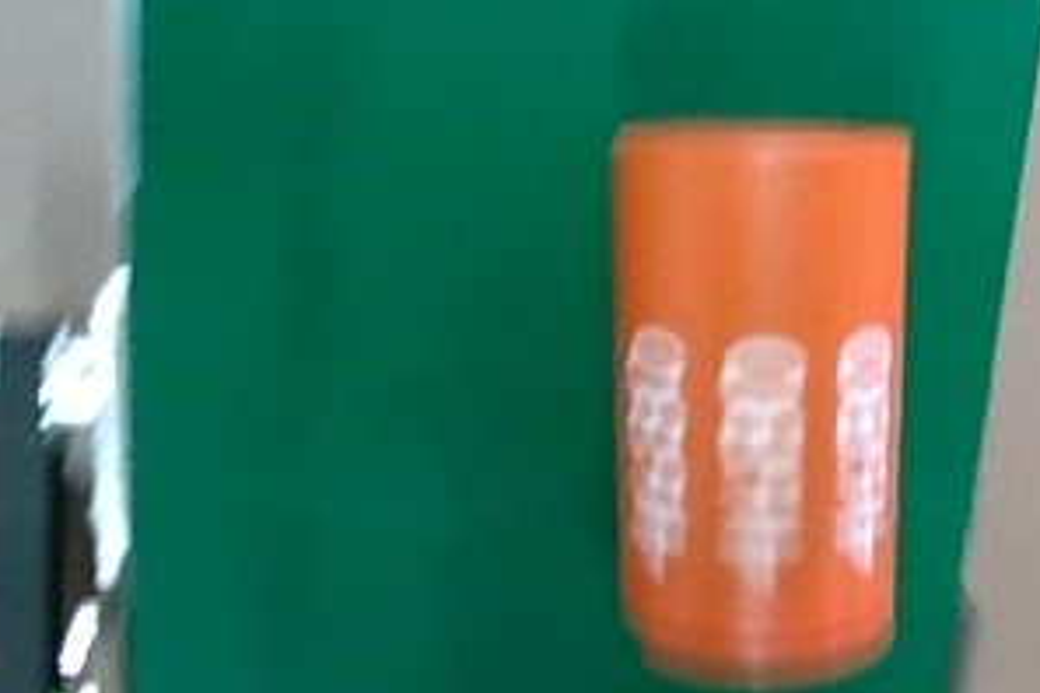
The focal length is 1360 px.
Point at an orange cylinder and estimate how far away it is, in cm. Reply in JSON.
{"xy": [758, 225], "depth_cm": 19.3}
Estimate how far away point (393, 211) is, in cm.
21.4
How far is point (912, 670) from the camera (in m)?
0.261
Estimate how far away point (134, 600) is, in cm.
21.9
